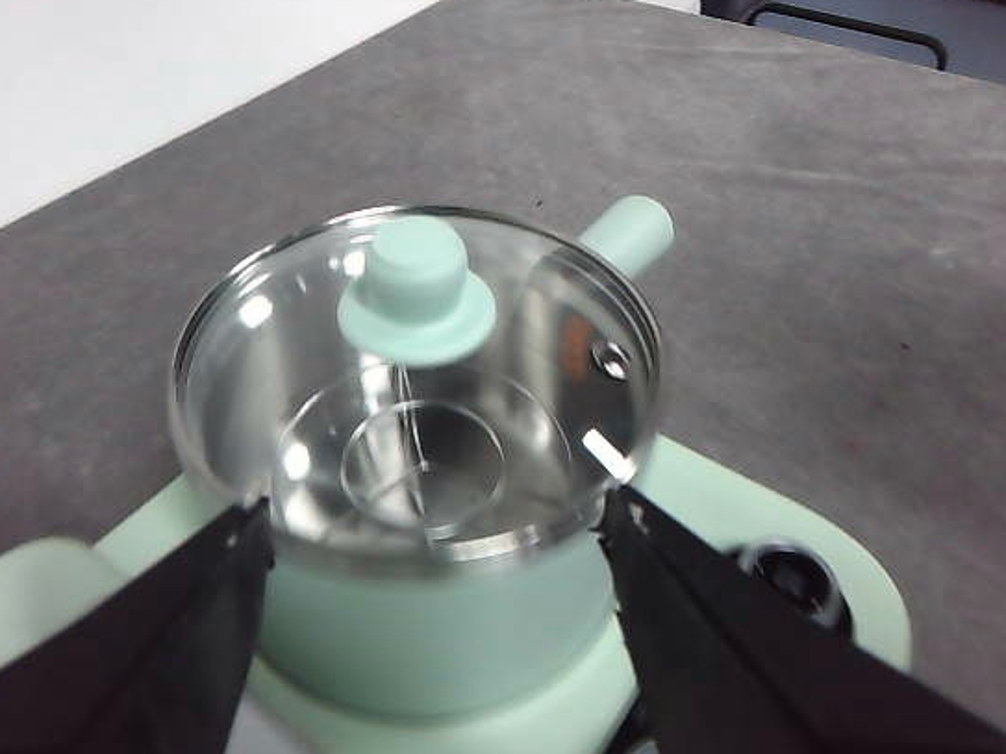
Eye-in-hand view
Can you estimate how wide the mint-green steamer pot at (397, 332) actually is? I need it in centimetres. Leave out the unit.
12.8
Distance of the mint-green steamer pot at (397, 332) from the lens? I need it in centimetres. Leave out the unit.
25.0
